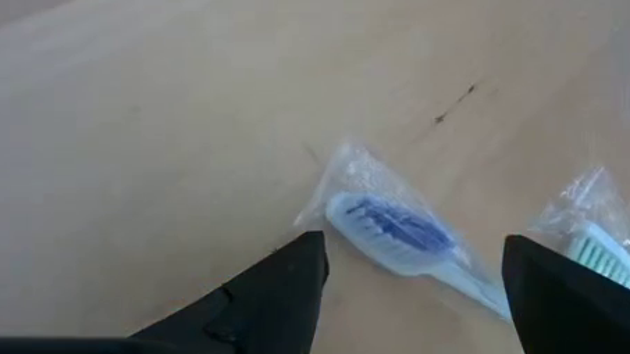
**how far forward must the claw go to be level with the white toothbrush seen at column 398, row 233
In cm, please. Answer in JSON.**
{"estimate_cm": 1.1}

